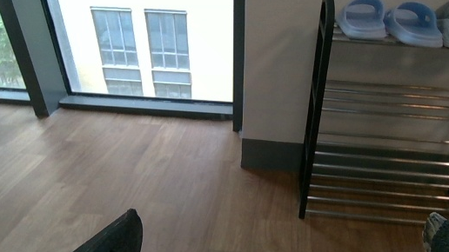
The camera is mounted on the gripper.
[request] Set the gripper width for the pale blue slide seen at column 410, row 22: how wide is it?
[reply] Just about 11 cm.
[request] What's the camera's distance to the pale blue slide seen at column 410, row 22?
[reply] 77 cm from the camera.
